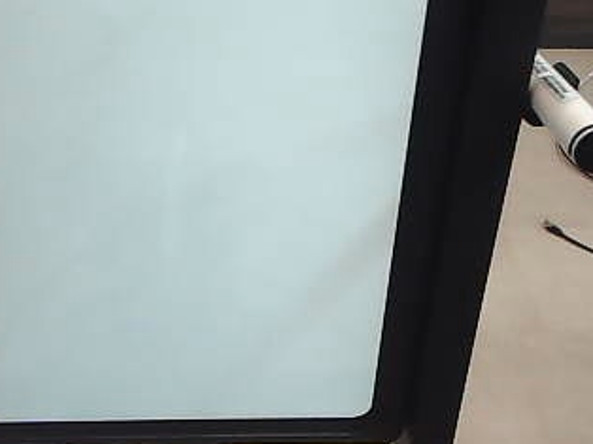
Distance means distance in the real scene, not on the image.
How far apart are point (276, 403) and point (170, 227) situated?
10.3 centimetres

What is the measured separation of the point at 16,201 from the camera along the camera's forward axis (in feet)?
1.05

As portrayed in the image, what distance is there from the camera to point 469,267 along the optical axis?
33.8 cm

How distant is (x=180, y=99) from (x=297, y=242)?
7.7 cm

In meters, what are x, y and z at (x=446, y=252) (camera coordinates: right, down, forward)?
(0.058, 0.012, 0.333)

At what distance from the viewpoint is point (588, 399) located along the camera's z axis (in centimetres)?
133.3

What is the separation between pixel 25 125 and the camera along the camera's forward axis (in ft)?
1.00

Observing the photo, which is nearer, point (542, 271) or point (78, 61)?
point (78, 61)

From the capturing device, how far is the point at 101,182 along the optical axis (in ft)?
1.05

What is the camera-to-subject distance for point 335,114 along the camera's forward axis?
1.018 feet

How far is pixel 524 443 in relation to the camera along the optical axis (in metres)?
1.25

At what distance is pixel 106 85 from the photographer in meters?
0.30

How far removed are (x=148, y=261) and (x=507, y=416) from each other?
1.06 metres

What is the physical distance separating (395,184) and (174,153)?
0.09 metres

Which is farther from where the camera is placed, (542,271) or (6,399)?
(542,271)

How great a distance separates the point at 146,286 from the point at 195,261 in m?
0.02

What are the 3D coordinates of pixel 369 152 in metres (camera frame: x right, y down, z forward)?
(0.027, -0.026, 0.320)

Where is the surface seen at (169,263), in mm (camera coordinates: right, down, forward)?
(-51, 16, 342)

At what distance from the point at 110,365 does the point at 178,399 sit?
1.35 inches

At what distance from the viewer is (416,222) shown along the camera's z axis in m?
0.34

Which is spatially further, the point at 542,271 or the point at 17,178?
the point at 542,271
